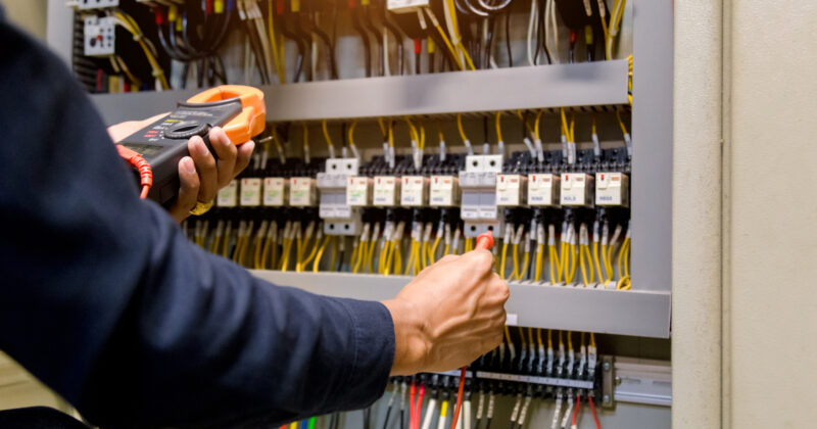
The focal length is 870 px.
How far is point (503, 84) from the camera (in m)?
1.071
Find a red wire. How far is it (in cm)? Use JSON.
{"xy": [139, 168], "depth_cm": 82.2}
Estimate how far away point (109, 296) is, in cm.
53.9
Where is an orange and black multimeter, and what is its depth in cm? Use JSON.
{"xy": [191, 124], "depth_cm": 93.9}
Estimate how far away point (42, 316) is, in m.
0.540
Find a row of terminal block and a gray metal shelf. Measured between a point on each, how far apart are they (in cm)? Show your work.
Row of terminal block: pixel (434, 191), depth ≈ 114.8 cm
Gray metal shelf: pixel (414, 93), depth ≈ 111.0 cm
Offset in the image plane ≈ 12.8 cm
Depth offset = 114.8 - 111.0 = 3.8 cm
Straight-line distance = sqrt(offset in the image plane^2 + depth offset^2) = sqrt(12.8^2 + 3.8^2) = 13.4 cm
